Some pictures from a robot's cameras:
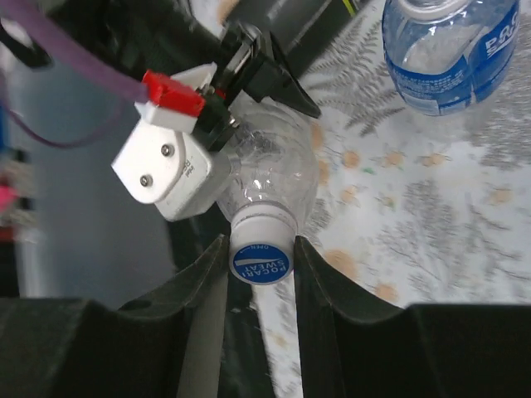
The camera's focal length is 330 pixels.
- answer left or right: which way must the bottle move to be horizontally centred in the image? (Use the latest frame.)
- left
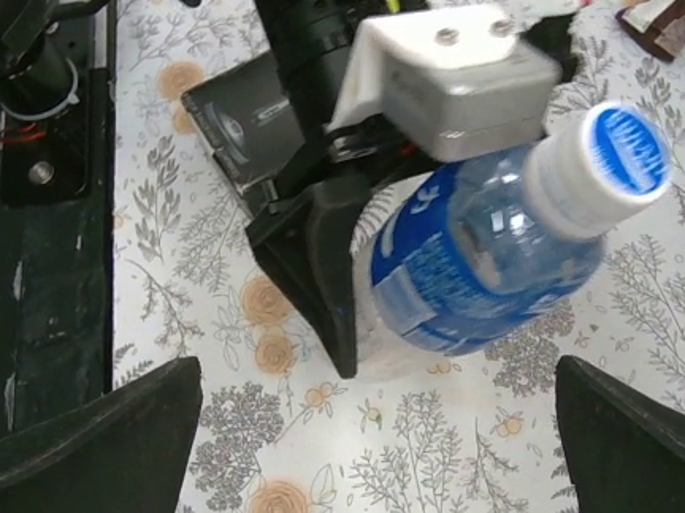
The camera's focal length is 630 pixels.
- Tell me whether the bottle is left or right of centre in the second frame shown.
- right
